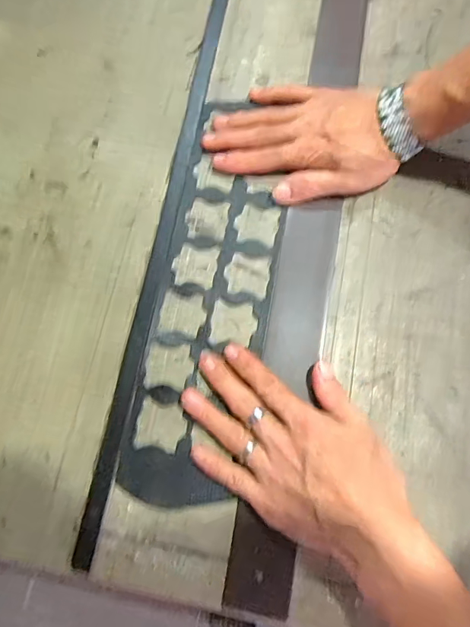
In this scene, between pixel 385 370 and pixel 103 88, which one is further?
pixel 103 88

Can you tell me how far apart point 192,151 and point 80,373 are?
0.752 ft

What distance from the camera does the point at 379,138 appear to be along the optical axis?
37.0cm

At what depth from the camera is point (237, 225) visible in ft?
1.30

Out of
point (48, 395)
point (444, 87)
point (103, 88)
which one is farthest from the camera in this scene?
point (103, 88)

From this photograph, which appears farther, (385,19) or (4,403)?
(385,19)

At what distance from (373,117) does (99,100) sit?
268 mm

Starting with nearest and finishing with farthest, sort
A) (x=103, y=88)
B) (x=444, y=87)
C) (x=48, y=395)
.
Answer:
(x=444, y=87) < (x=48, y=395) < (x=103, y=88)

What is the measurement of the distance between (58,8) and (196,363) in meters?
0.42

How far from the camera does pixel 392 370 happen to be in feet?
1.17

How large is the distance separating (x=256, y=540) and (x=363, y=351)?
0.544 feet

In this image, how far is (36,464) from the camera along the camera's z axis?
1.146ft

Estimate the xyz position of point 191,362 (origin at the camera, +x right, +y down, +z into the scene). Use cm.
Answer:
(-3.6, 4.1, 36.7)

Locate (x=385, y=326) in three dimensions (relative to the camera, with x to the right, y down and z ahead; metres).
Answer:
(0.124, 0.010, 0.367)

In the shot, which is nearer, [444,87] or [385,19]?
[444,87]

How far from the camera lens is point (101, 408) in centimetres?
36.0

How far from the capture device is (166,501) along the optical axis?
1.115ft

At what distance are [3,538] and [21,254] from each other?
0.768 feet

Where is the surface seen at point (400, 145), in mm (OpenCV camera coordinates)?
(137, -138, 367)

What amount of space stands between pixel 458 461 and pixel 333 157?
26.0 centimetres

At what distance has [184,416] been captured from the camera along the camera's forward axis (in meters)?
0.35

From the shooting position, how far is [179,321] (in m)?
0.38

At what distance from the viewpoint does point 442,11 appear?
1.487 ft
